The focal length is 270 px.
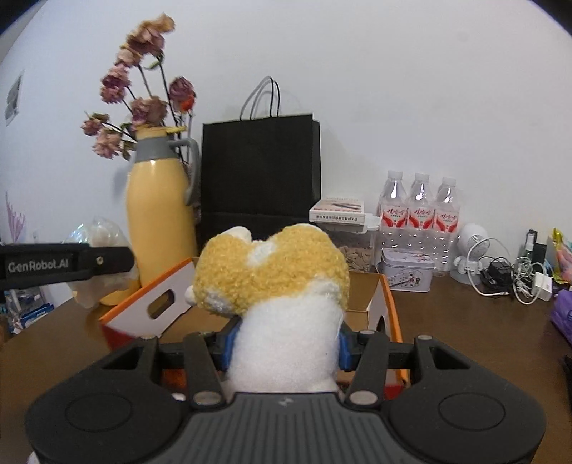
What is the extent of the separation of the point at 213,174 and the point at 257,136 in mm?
130

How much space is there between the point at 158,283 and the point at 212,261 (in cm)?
27.4

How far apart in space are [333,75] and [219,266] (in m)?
0.58

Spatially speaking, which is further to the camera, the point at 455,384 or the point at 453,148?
the point at 453,148

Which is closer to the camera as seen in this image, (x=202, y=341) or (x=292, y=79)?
(x=202, y=341)

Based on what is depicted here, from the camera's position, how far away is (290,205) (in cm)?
51.6

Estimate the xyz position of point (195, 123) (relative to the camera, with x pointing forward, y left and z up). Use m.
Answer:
(0.621, 0.245, 0.360)

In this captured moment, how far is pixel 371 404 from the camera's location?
0.05 meters

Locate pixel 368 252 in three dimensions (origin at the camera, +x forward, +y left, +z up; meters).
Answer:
(0.494, -0.156, 0.009)

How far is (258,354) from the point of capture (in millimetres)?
98

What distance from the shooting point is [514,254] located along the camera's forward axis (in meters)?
0.51

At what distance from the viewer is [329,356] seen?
0.10 metres

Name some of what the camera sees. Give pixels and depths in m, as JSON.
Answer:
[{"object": "tin", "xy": [407, 269], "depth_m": 0.474}]

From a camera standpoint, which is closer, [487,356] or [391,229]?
[487,356]

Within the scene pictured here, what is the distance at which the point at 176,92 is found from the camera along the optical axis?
414mm

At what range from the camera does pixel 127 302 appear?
301 millimetres

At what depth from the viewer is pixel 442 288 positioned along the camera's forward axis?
0.49m

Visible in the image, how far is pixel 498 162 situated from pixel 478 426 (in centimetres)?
68.3
